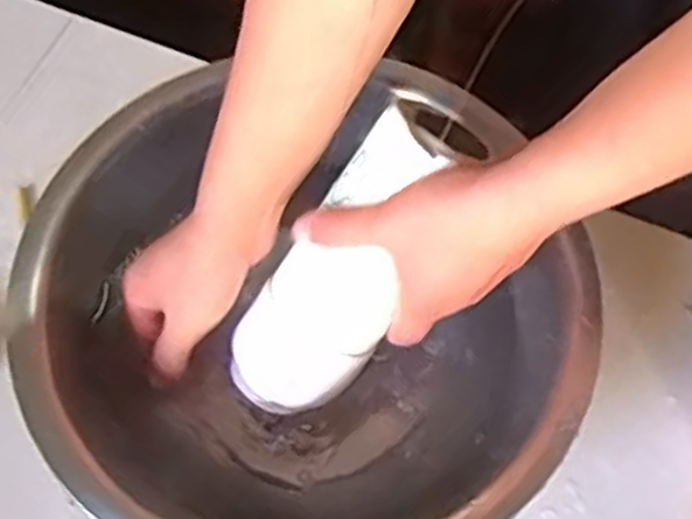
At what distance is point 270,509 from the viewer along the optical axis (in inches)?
18.94

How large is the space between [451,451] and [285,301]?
0.132m

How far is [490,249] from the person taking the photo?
38.7cm

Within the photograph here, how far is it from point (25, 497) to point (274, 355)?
0.603 feet

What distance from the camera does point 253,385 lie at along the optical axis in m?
0.501

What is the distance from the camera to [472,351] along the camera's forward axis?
1.710 ft

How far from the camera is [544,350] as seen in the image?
0.499 metres

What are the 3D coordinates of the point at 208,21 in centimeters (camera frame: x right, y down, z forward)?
(-20.5, -35.4, 125.4)

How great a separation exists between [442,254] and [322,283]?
0.103 m

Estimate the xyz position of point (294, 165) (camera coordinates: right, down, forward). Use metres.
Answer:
(-0.027, -0.049, 0.438)

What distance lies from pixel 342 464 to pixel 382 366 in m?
0.070

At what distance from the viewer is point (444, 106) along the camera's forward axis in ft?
1.659

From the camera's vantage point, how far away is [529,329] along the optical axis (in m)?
0.512

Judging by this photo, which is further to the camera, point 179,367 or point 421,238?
point 179,367

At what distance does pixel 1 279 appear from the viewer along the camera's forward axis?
0.583 m

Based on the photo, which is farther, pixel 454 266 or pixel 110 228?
pixel 110 228

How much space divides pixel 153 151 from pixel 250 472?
208 millimetres

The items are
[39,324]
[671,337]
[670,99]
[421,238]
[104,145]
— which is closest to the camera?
[670,99]

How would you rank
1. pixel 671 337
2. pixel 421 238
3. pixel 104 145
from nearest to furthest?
pixel 421 238 < pixel 104 145 < pixel 671 337

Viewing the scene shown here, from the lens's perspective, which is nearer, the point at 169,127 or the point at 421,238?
the point at 421,238

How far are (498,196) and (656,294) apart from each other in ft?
0.908

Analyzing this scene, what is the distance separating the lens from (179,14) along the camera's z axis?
1.243m

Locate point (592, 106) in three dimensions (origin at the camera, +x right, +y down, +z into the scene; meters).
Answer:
(0.104, -0.064, 0.362)
